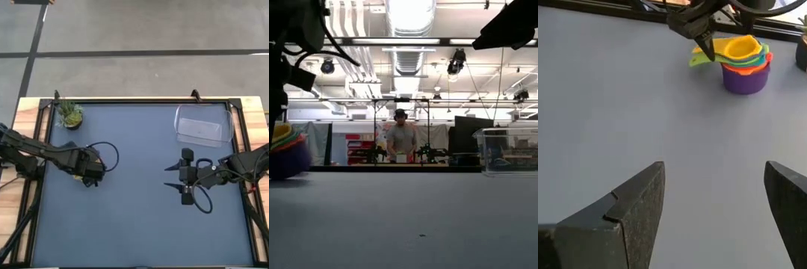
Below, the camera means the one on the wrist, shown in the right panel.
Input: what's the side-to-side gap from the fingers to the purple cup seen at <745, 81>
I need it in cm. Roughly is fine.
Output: Right by 7 cm.
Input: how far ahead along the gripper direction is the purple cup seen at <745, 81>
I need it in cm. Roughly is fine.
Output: 31 cm.
